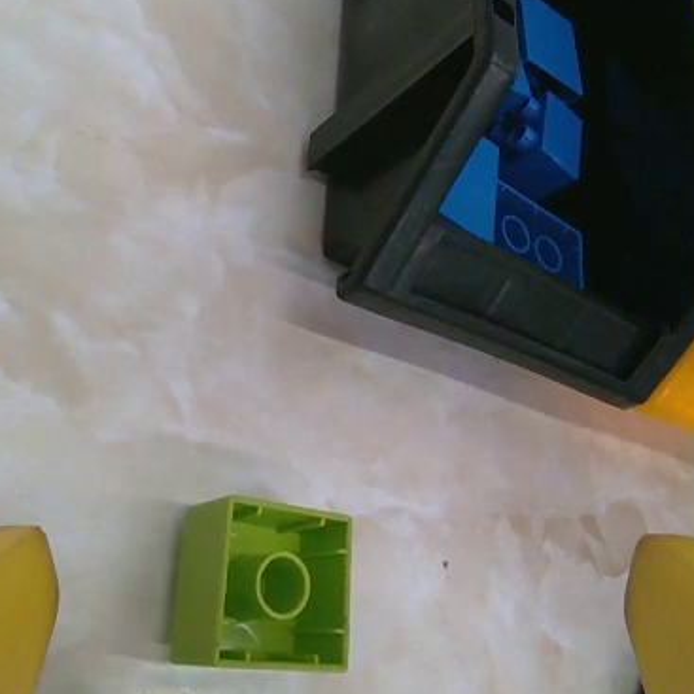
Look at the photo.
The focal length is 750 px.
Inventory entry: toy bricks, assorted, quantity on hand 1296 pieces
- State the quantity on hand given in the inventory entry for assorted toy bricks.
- 1296 pieces
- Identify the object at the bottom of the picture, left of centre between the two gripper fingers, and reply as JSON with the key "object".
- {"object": "green toy brick"}
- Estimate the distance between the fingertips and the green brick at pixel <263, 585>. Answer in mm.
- It's 71 mm.
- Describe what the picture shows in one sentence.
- A green toy brick lies with its hollow underside showing on a pale marbled surface, between two yellow gripper fingers and near a black bin holding blue bricks.
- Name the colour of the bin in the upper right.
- Black
